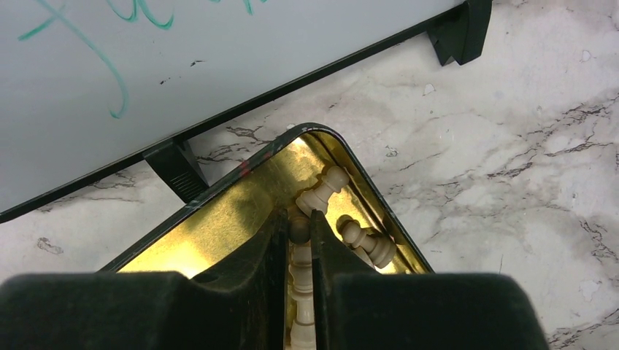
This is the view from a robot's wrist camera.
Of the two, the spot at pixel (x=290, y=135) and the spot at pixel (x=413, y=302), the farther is the spot at pixel (x=290, y=135).
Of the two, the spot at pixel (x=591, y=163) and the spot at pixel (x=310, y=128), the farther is the spot at pixel (x=591, y=163).
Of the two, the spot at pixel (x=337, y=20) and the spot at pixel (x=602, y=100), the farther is the spot at pixel (x=602, y=100).
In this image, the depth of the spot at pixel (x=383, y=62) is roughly 171 mm.
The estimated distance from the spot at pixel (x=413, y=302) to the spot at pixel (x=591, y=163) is 236 mm.
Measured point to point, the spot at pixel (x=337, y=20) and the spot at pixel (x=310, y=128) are 45 mm apart.
